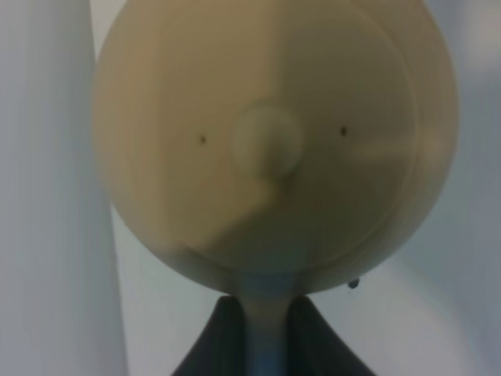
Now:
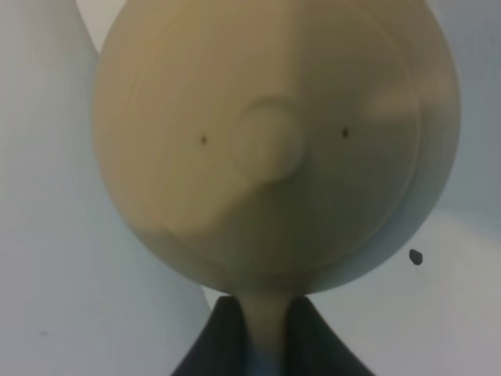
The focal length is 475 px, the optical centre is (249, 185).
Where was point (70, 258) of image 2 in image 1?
out of view
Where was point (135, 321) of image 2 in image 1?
[36, 275]
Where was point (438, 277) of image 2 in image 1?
[361, 306]
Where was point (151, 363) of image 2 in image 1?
[38, 323]
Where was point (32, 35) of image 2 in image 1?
out of view
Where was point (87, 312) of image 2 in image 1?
out of view
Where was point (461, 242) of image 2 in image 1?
[395, 279]
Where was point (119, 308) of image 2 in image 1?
[22, 256]
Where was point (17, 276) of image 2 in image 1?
out of view
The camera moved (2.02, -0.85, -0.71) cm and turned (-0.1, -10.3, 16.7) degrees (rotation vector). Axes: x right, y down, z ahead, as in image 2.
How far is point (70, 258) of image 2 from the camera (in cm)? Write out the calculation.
In image 1: out of view, so can't triangulate
Depth by eye ≈ 29.8 cm
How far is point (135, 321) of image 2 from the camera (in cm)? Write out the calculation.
In image 1: (36, 275)
Lens distortion: small
Without the rotation = (36, 275) rotated by (0.1, 10.3, -16.7) degrees = (163, 312)
Shift in x = 163 − 135 = 28 px
Pixels from centre = 163 − 249 = -86 px
Depth = (focal length × move right − pixels from centre × move ahead) ÷ shift = (475 × 2.02 − (-86) × (-0.71)) ÷ 28 = (959.5 − 61.06) ÷ 28 = 898.44 ÷ 28 = 32.1 cm
